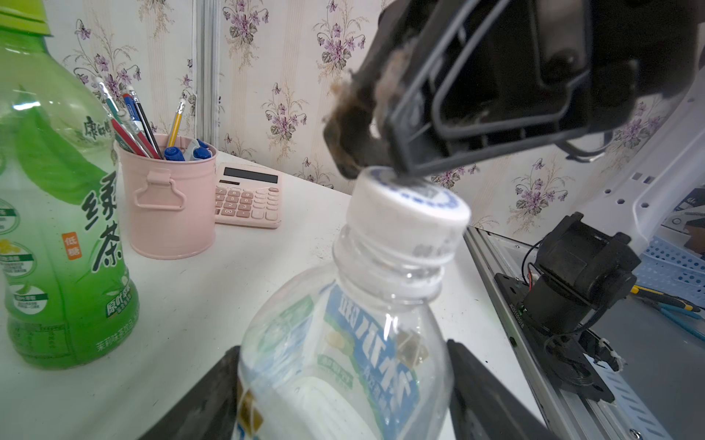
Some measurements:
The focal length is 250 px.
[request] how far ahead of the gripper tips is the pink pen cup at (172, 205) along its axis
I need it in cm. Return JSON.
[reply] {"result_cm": 18.0}
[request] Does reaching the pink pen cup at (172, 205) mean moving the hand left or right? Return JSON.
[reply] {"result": "left"}
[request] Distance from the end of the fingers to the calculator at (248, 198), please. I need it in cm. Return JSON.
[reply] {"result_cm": 38.3}
